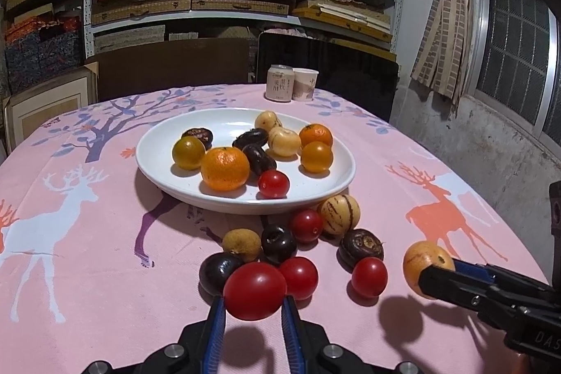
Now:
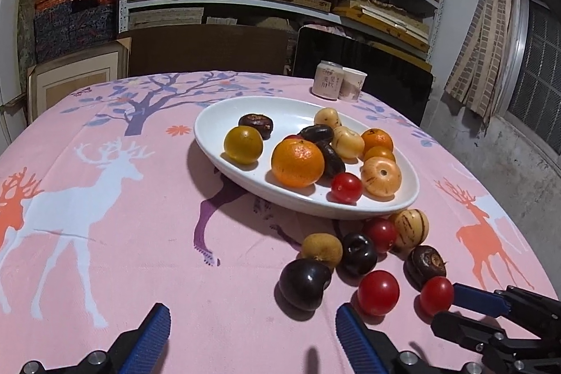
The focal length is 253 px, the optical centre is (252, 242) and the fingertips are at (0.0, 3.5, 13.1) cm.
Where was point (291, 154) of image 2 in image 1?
[213, 162]
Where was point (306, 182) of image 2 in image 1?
[232, 184]
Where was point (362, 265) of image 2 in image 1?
[280, 253]
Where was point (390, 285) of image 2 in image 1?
[305, 270]
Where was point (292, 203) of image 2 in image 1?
[218, 206]
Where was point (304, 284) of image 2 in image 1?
[216, 275]
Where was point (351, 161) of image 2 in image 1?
[289, 158]
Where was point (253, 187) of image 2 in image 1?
[183, 197]
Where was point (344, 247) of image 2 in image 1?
[263, 239]
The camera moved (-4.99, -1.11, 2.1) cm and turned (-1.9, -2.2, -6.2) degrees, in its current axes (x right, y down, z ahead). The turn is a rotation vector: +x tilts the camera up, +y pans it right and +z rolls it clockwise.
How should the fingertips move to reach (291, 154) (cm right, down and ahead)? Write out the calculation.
Match in image 1: (213, 162)
Lens distortion: small
With the camera's turn undone = (213, 162) rotated by (1.9, 2.2, 6.2) degrees = (232, 150)
Shift in x = 232 - 291 = -59 px
Pixels from centre = 232 - 252 = -20 px
Depth = (focal length × move right - pixels from centre × move ahead) / shift = (253 × (-4.99) - (-20) × 2.1) / (-59) = (-1262.47 - (-42)) / (-59) = -1220.47 / (-59) = 20.7 cm
Right of the camera ≈ 3.3 cm
Down from the camera ≈ -7.5 cm
Offset = (right, down, depth) - fingertips = (3.3, -7.5, 20.7) - (0.0, 3.5, 13.1) = (3.3, -11.0, 7.6) cm
Would the fingertips close on that exact spot? no
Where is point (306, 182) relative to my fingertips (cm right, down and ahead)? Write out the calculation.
Match in image 1: (232, 184)
Lens distortion: small
With the camera's turn undone = (232, 184) rotated by (1.9, 2.2, 6.2) degrees = (248, 174)
Shift in x = 248 - 306 = -58 px
Pixels from centre = 248 - 252 = -4 px
Depth = (focal length × move right - pixels from centre × move ahead) / shift = (253 × (-4.99) - (-4) × 2.1) / (-58) = (-1262.47 - (-8.4)) / (-58) = -1254.07 / (-58) = 21.6 cm
Right of the camera ≈ 4.8 cm
Down from the camera ≈ -5.3 cm
Offset = (right, down, depth) - fingertips = (4.8, -5.3, 21.6) - (0.0, 3.5, 13.1) = (4.8, -8.8, 8.5) cm
Would the fingertips close on that exact spot? no
